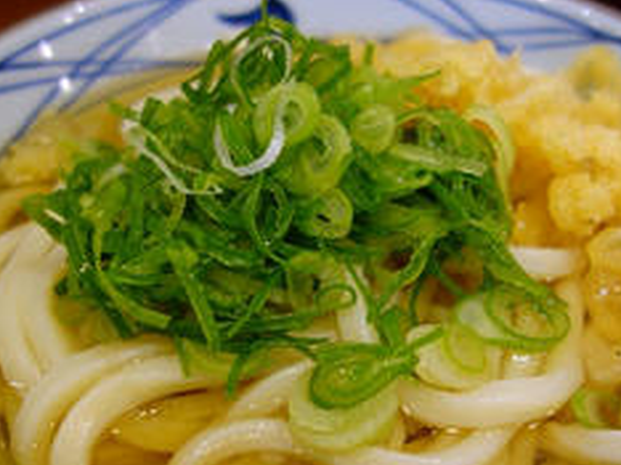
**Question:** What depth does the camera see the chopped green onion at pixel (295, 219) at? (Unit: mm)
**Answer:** The depth is 257mm.

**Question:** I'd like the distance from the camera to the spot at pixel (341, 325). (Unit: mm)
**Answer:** Somewhere near 261mm.

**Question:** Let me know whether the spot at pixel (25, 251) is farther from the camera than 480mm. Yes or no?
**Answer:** No.

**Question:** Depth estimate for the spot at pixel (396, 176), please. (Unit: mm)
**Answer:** Roughly 265mm from the viewpoint.

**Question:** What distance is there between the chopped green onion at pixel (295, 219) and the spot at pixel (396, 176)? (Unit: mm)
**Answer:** approx 22mm

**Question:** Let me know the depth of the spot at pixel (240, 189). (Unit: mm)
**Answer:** Approximately 258mm.

